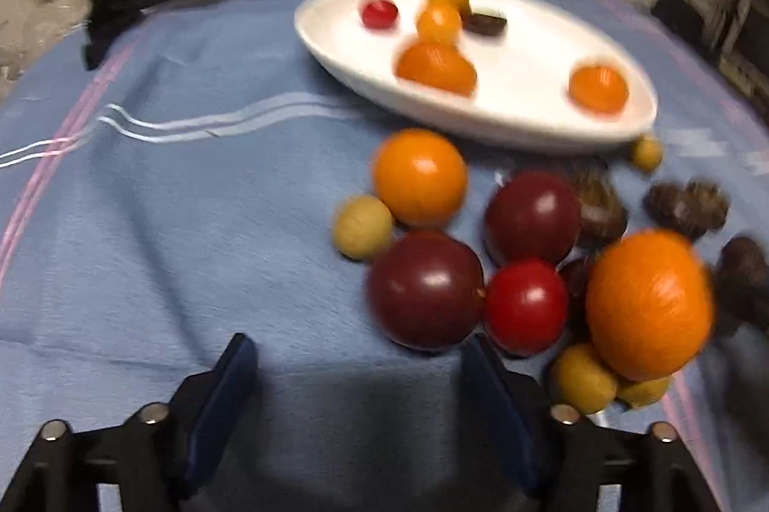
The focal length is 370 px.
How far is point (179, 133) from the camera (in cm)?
18.9
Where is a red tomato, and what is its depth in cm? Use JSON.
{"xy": [525, 312], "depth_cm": 10.7}
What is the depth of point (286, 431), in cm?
10.5
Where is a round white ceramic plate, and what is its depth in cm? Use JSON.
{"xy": [512, 118], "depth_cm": 14.0}
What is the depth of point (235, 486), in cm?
9.3
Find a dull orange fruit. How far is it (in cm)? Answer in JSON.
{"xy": [650, 309], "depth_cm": 7.6}
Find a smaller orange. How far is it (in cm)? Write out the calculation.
Pixel: (417, 170)
Endpoints: (388, 138), (453, 216)
Size in pixels = sqrt((453 - 388)^2 + (216 - 138)^2) = 102 px
Actual size: about 3.9 cm
Distance from the camera = focal length * actual size / size in pixels = 370 * 3.9 / 102 = 14.1 cm
